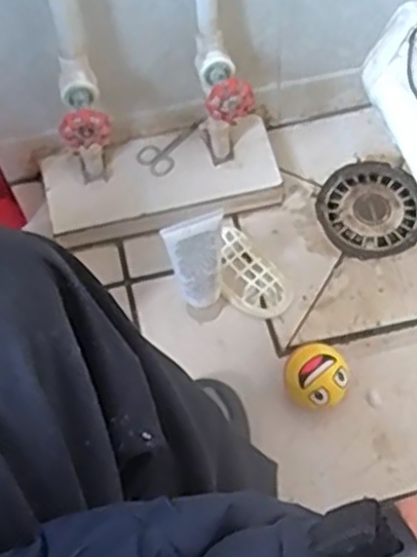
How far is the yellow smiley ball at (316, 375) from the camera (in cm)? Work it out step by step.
Edges: (283, 375), (350, 375)
Physical size ≈ 6.8 cm
Apparent size = 350 - 283 = 67 px
Focal length ≈ 760 px
Distance from the camera = focal length × physical size / apparent size = 760 × 6.8 / 67 = 77.1 cm
